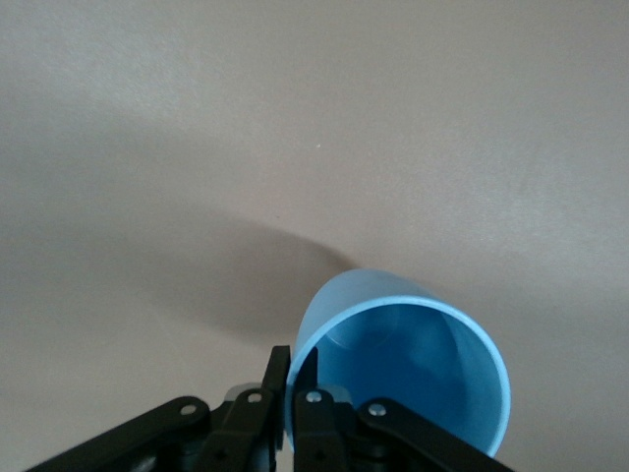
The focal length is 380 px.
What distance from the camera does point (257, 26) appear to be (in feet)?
0.707

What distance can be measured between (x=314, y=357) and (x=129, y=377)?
0.167 metres

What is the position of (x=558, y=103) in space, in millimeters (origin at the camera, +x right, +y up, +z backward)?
(143, 81, -224)

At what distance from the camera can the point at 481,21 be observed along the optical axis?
8.52 inches

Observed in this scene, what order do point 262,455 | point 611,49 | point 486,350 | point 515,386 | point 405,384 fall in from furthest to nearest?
point 515,386 > point 611,49 > point 405,384 > point 486,350 > point 262,455

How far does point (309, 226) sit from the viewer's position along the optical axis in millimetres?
235

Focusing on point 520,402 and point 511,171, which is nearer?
point 511,171

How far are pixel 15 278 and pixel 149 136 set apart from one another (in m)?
0.126

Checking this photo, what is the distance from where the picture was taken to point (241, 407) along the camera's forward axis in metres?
0.114

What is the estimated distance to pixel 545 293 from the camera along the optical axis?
0.244 metres

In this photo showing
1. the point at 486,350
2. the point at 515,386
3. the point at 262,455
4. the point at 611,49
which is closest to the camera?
the point at 262,455

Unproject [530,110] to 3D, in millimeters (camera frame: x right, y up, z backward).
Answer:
(127, 77, -225)

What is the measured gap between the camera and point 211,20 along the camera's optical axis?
21.5 centimetres

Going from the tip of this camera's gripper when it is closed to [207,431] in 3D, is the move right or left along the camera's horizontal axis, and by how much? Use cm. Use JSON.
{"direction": "left", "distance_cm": 2.2}

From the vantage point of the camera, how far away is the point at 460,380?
166mm

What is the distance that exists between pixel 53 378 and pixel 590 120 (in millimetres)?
376

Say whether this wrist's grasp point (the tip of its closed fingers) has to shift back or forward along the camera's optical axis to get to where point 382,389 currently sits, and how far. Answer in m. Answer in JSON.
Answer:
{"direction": "forward", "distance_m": 0.038}

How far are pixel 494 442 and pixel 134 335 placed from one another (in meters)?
0.214

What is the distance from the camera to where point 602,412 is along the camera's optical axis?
0.258 metres

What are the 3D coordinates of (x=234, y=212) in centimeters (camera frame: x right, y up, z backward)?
(-5.1, 1.7, -23.3)

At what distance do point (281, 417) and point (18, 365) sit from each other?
22.1 cm

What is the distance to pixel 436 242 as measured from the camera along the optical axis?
23.7 centimetres

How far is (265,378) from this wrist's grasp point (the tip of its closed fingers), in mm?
31

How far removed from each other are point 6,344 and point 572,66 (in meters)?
0.391

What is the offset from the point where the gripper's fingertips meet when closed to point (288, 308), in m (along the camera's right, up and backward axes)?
(-0.008, 0.019, -0.079)

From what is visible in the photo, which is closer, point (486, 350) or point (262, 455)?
point (262, 455)

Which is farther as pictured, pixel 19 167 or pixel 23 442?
pixel 23 442
